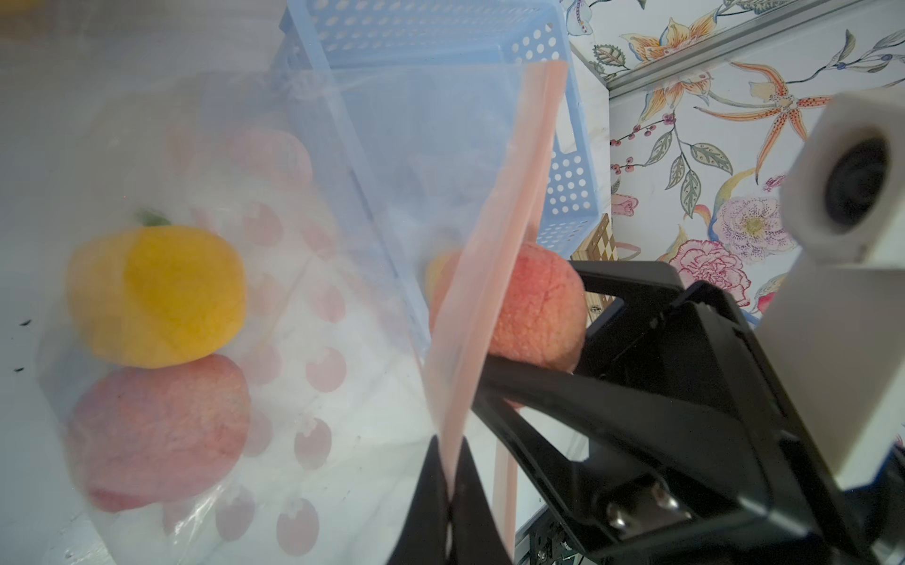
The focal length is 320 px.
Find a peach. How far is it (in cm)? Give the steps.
Location: (158, 424)
Endpoints: (148, 369), (172, 501)
Size in pixels = sqrt((172 - 148)^2 + (501 - 369)^2) = 134 px
Actual size: about 7.0 cm
Depth = focal length * actual size / size in pixels = 320 * 7.0 / 134 = 16.7 cm
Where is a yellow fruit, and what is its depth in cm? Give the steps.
Location: (155, 283)
Endpoints: (149, 227), (164, 366)
Size in pixels = sqrt((164 - 149)^2 + (366 - 227)^2) = 140 px
Actual size: about 6.1 cm
Depth = focal length * actual size / size in pixels = 320 * 6.1 / 140 = 13.9 cm
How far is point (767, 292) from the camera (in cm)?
57.1
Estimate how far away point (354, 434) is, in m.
0.26
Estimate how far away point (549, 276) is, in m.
0.10
